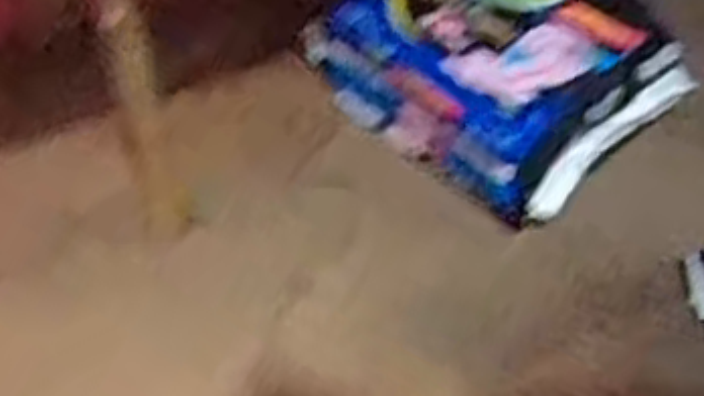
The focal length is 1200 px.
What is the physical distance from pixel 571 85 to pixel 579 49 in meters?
0.03

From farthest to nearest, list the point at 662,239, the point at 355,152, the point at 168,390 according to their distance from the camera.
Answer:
the point at 662,239 > the point at 355,152 > the point at 168,390

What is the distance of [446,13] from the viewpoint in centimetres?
79.0

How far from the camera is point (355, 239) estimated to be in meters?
0.75

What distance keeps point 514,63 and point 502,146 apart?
0.186ft

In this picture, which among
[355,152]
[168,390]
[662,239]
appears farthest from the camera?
[662,239]

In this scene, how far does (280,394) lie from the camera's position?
2.324ft

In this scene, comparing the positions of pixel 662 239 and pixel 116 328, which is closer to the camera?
pixel 116 328

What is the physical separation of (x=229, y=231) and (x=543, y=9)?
0.815ft

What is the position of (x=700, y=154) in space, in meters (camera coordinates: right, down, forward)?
(0.246, -0.030, 0.879)

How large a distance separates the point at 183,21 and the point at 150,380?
34.6 centimetres

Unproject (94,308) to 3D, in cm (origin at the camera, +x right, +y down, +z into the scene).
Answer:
(-15.6, 6.6, 71.4)

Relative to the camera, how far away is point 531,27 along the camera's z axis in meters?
0.80

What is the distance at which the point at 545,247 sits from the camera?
748 mm

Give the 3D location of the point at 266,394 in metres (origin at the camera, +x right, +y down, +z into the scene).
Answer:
(-0.051, 0.118, 0.707)

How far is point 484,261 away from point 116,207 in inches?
9.09

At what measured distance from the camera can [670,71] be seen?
0.78m

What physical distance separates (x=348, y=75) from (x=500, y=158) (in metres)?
0.13

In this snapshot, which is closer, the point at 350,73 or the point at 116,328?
the point at 116,328

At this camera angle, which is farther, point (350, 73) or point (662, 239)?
point (662, 239)

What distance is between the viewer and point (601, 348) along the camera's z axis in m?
0.72

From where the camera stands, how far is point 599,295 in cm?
73.3

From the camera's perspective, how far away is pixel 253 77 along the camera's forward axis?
0.82 meters
